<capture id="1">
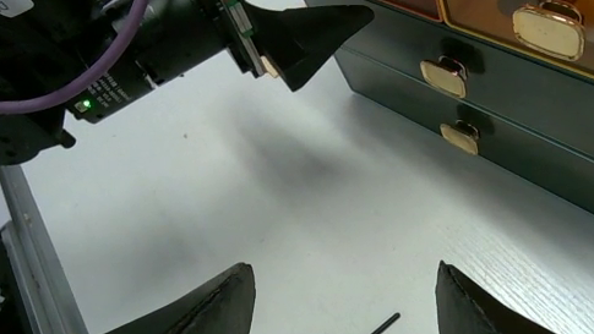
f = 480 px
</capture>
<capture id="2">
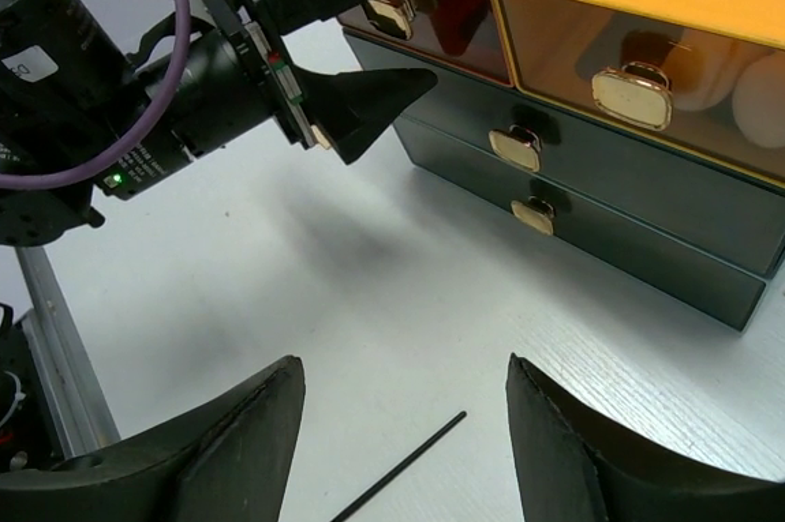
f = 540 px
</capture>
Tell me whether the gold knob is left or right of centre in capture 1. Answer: right
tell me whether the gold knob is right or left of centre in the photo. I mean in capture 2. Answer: right
